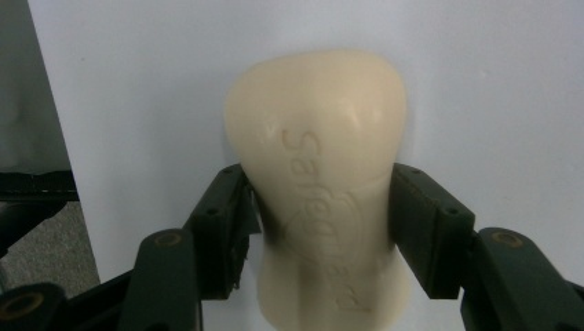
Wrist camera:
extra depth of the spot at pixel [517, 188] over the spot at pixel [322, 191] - 38 millimeters.
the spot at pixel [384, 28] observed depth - 101 millimeters.
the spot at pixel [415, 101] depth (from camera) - 109 millimeters.
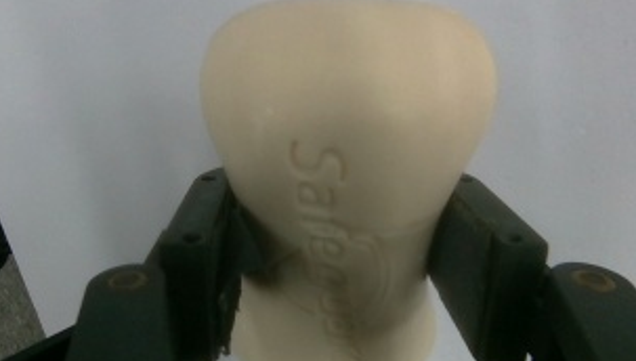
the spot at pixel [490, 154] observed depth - 144 millimeters.
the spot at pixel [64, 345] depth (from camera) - 65 millimeters.
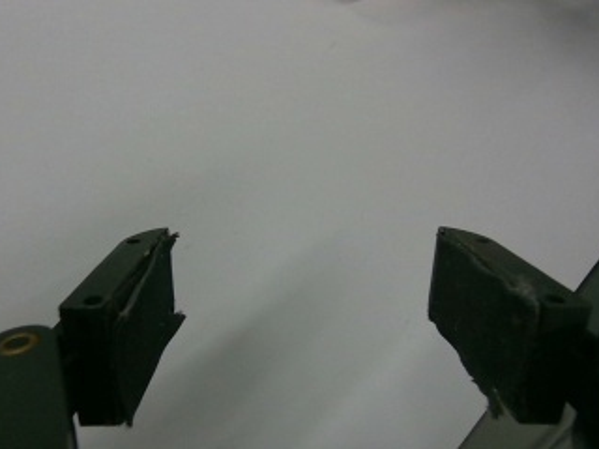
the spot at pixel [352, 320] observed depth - 175 millimeters.
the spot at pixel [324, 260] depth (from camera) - 186 millimeters.
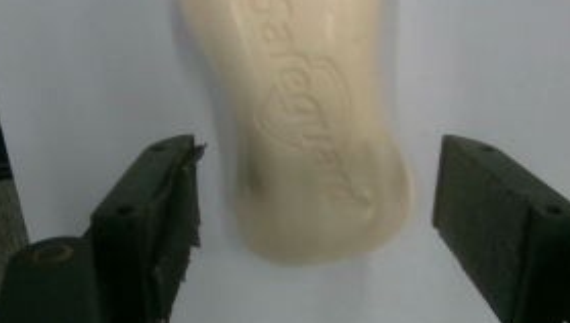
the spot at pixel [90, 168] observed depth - 145 millimeters.
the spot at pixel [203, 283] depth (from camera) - 162 millimeters.
